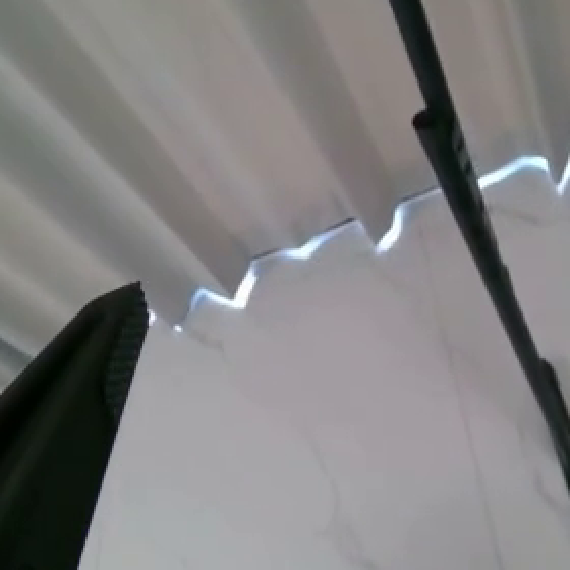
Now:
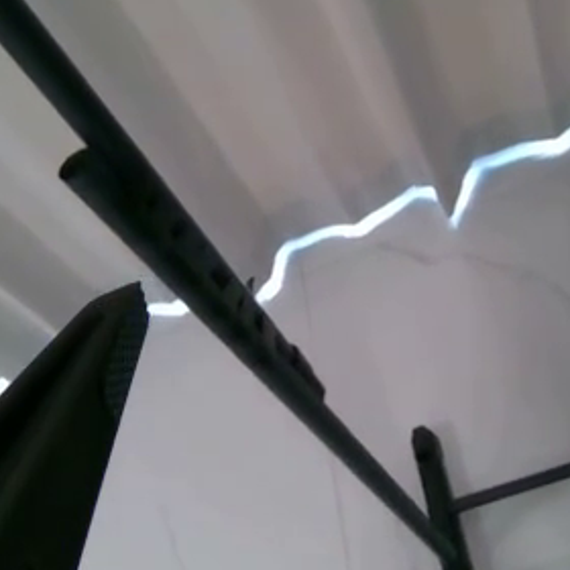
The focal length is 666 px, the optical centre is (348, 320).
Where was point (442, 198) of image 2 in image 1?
[553, 167]
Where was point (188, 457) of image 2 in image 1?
[326, 382]
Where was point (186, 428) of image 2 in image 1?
[322, 359]
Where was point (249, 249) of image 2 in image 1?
[374, 203]
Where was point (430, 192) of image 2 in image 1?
[540, 161]
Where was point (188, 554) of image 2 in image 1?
[333, 461]
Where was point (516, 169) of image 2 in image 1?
out of view
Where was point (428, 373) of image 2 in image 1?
[543, 317]
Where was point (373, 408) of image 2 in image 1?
[494, 344]
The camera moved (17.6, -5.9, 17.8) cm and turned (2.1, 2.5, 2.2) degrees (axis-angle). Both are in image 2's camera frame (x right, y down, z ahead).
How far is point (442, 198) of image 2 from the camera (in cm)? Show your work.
In image 1: (553, 167)
Lens distortion: small
Corrected for the turn = (553, 167) rotated by (-2.1, -2.5, -2.2) degrees = (515, 187)
Disparity in x = 515 - 442 = 73 px
Pixels from centre = 515 - 348 = 167 px
Depth = (focal length * move right - pixels from centre * move ahead) / disparity = (666 * 17.6 - 167 * 17.8) / 73 = (11721.6 - 2972.6) / 73 = 8749 / 73 = 119.8 cm
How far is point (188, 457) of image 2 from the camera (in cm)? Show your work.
In image 1: (326, 382)
Lens distortion: small
Corrected for the turn = (326, 382) rotated by (-2.1, -2.5, -2.2) degrees = (300, 408)
Disparity in x = 300 - 188 = 112 px
Pixels from centre = 300 - 348 = -48 px
Depth = (focal length * move right - pixels from centre * move ahead) / disparity = (666 * 17.6 - (-48) * 17.8) / 112 = (11721.6 - (-854.4)) / 112 = 12576 / 112 = 112.3 cm
